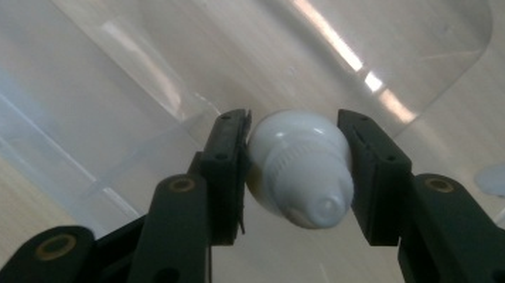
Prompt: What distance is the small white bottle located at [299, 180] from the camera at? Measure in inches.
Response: 2.8 in

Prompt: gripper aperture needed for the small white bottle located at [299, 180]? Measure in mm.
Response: 27 mm

